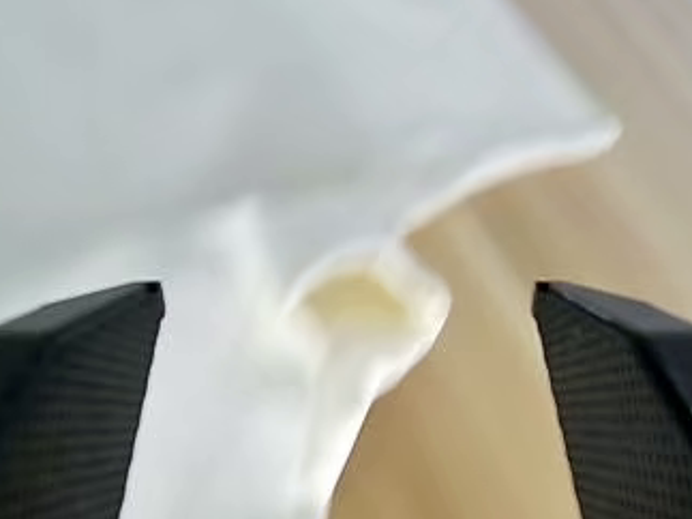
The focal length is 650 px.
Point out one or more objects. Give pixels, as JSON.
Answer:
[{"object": "crumpled sleeve", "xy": [341, 312]}]

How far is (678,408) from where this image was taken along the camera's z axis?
0.07 meters

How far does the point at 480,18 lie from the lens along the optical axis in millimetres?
372

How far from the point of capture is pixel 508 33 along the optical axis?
14.90 inches

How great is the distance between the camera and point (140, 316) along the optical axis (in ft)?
0.30

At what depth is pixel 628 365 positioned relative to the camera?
7.4 cm

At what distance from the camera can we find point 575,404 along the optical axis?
9.0 cm

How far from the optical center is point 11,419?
60 mm
